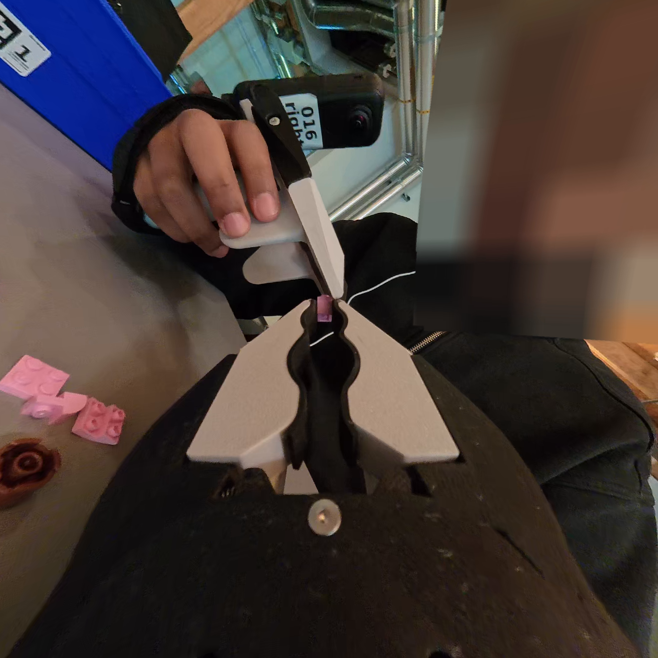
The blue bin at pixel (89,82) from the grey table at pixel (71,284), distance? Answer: Looks like 8.4 in.
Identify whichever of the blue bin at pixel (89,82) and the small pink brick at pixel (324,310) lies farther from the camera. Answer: The blue bin is the farther one.
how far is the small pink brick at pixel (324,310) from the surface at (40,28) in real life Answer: ~12.1 in
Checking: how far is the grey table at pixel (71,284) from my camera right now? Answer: The depth is 6.0 in.
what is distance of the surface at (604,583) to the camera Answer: That's 8.8 in.
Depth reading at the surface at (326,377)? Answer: Roughly 13.1 in.
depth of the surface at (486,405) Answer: Close to 11.2 in.
